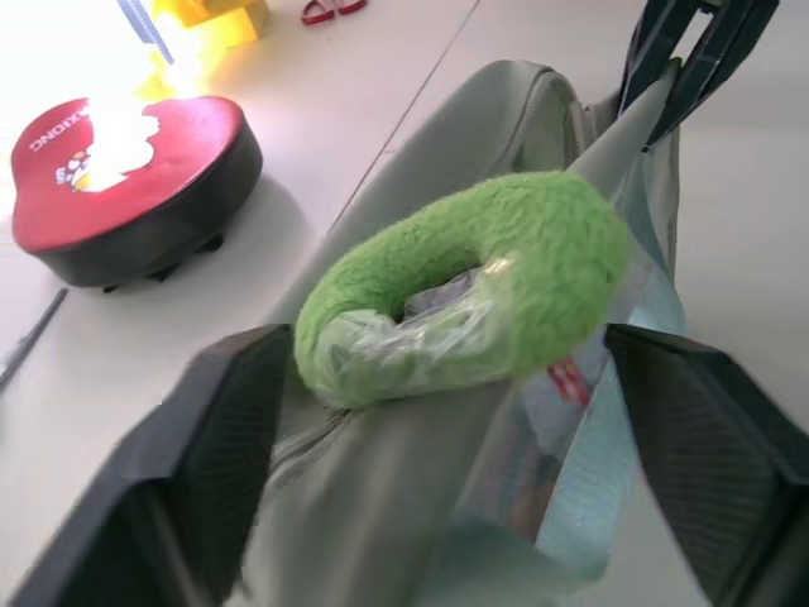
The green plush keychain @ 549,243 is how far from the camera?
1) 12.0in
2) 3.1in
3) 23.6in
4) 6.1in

2) 3.1in

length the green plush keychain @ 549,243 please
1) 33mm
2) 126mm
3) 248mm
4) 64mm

4) 64mm

